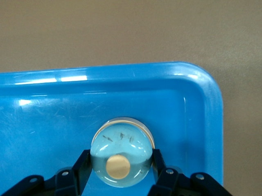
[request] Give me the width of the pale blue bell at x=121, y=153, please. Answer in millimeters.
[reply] Roughly 54 mm.
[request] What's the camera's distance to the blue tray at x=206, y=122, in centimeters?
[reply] Roughly 12.9 cm.
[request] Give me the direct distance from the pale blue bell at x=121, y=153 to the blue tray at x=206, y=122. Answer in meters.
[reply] Roughly 0.074 m.
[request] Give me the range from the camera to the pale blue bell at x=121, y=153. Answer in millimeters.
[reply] Roughly 129 mm.
